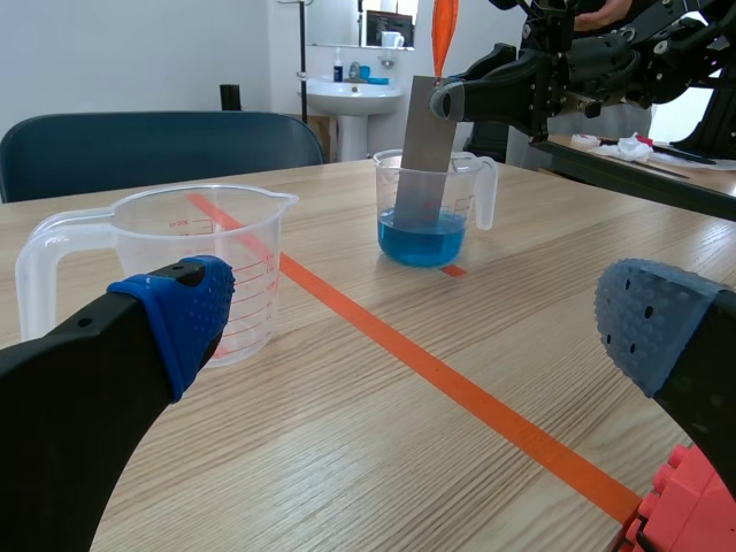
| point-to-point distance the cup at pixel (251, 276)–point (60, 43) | 2.44 m |
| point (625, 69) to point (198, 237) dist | 0.34 m |
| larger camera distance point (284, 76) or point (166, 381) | point (284, 76) |
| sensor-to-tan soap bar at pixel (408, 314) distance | not in frame |
